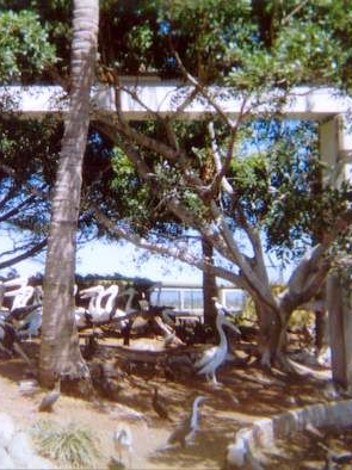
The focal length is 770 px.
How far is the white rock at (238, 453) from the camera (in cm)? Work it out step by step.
Edge pixels: (238, 439), (238, 466)
Real size ≈ 28.8 cm
Apparent size = 466 - 439 = 27 px
Distance = focal length × real size / apparent size = 770 × 28.8 / 27 = 821.3 cm
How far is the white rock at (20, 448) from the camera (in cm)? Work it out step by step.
Edge pixels: (20, 432), (20, 467)
Real size ≈ 34.9 cm
Apparent size = 467 - 432 = 35 px
Distance = focal length × real size / apparent size = 770 × 34.9 / 35 = 767.8 cm
